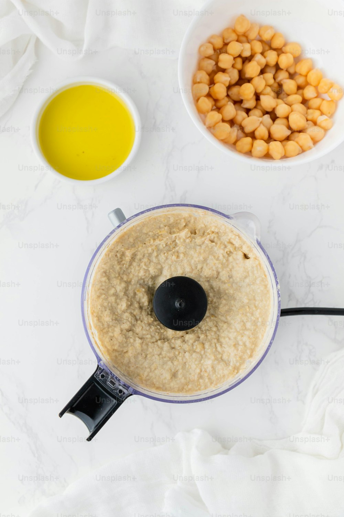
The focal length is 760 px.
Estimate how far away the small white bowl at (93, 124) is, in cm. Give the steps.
Edges: (32, 129), (141, 129)
True span ≈ 9.0 cm
Apparent span = 141 - 32 = 109 px
Distance = focal length × true span / apparent span = 760 × 9.0 / 109 = 62.8 cm
